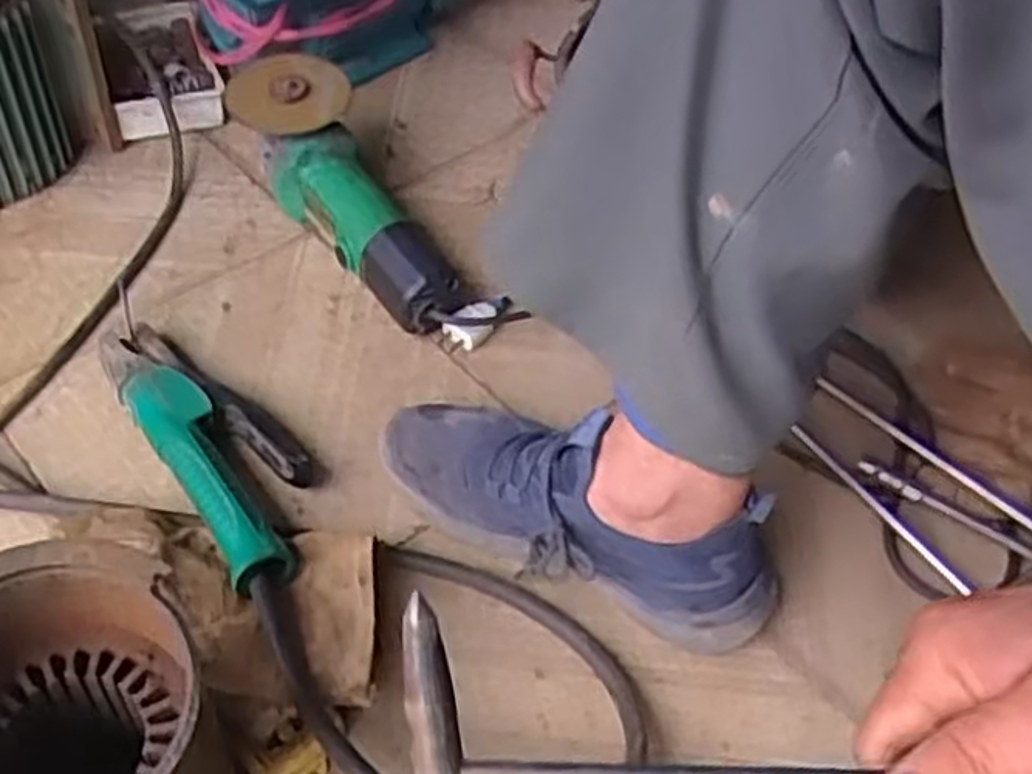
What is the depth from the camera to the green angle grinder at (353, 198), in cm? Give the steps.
Edges: (263, 56), (423, 335)
True size across the view ≈ 25.3 cm
Size in pixels = sqrt((423 - 263)^2 + (335 - 56)^2) = 322 px
Focal length ≈ 1050 px
Depth = focal length * true size / size in pixels = 1050 * 25.3 / 322 = 82.5 cm
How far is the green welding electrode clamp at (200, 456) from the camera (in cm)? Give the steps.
Edges: (130, 338), (273, 571)
True size across the view ≈ 18.5 cm
Size in pixels = sqrt((273 - 130)^2 + (571 - 338)^2) = 273 px
Depth = focal length * true size / size in pixels = 1050 * 18.5 / 273 = 71.2 cm
